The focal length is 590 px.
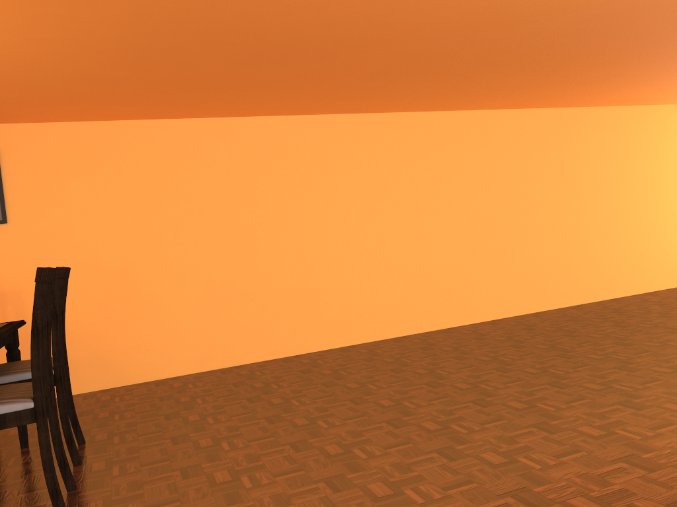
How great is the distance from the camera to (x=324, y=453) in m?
2.18

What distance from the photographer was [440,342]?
4057mm

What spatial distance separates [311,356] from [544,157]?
2.63m

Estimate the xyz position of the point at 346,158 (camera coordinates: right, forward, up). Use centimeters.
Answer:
(6, 436, 71)

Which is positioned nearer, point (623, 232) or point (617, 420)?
point (617, 420)

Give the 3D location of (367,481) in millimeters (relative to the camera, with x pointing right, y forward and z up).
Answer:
(95, 1885, -734)

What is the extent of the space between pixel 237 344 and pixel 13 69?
2158 mm

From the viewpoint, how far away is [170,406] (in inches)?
123

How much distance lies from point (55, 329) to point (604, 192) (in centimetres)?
460

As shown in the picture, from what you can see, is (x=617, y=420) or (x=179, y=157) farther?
(x=179, y=157)

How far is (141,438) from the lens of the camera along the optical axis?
103 inches

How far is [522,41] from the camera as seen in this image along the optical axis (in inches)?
121

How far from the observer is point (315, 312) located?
13.9 ft

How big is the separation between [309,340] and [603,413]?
2.31 metres

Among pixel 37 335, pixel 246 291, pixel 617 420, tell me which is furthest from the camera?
pixel 246 291

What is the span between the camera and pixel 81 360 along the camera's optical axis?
3699mm

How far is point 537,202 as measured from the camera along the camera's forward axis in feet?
16.2

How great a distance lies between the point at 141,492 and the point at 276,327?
2174 mm

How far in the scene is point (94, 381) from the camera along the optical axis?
3725 millimetres

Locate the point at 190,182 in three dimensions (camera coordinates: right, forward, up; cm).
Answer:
(-100, 395, 48)

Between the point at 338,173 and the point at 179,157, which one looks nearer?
the point at 179,157

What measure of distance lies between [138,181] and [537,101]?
3.12 metres

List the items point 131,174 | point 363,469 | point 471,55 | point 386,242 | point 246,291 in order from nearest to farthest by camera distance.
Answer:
1. point 363,469
2. point 471,55
3. point 131,174
4. point 246,291
5. point 386,242
